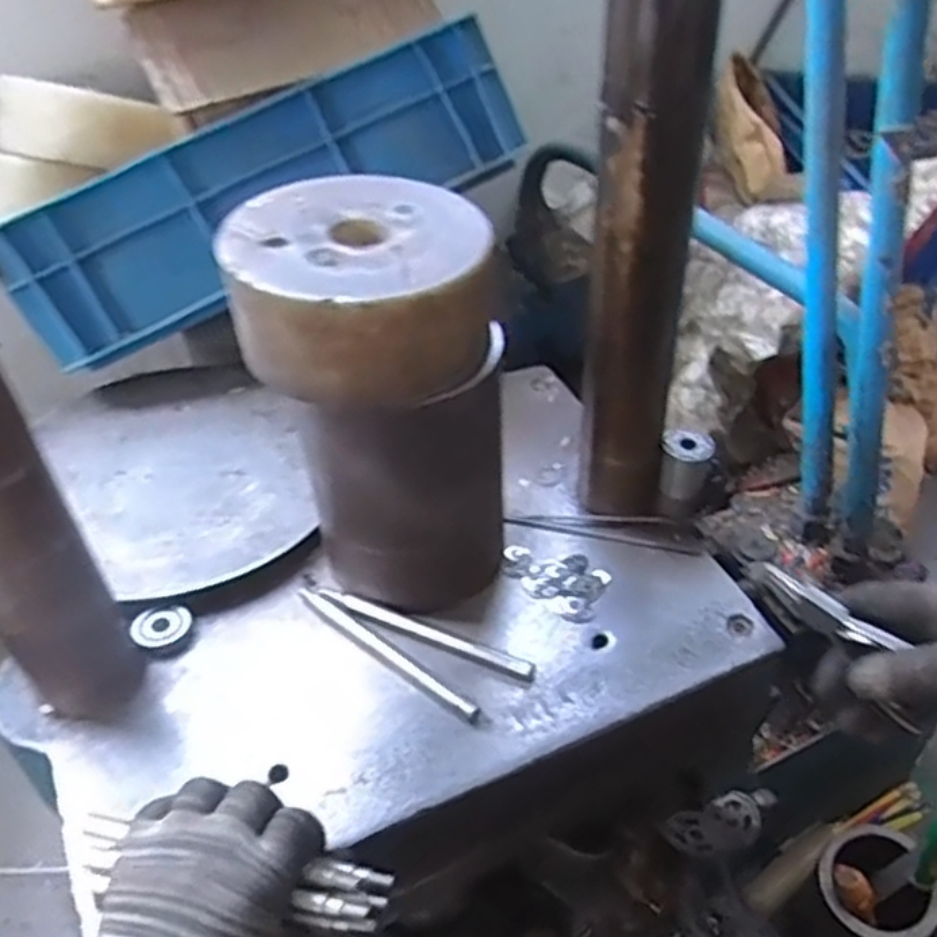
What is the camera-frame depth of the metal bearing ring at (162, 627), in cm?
61.5
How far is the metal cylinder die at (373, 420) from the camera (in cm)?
59.9
